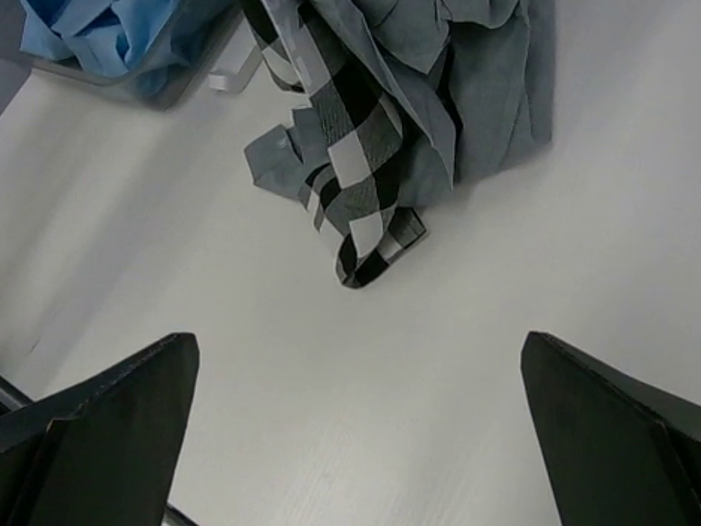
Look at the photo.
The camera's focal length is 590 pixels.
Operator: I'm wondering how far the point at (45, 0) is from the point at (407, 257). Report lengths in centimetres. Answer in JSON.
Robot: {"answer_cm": 50.9}
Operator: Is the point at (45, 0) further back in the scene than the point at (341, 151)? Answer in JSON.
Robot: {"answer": true}
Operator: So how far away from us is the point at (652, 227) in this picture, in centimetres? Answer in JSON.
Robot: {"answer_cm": 43.2}
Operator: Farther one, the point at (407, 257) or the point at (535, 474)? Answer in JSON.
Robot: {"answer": "point at (407, 257)"}
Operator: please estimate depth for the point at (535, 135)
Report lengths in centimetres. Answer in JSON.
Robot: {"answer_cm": 46.1}
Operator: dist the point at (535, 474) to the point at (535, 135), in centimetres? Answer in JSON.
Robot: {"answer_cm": 25.6}
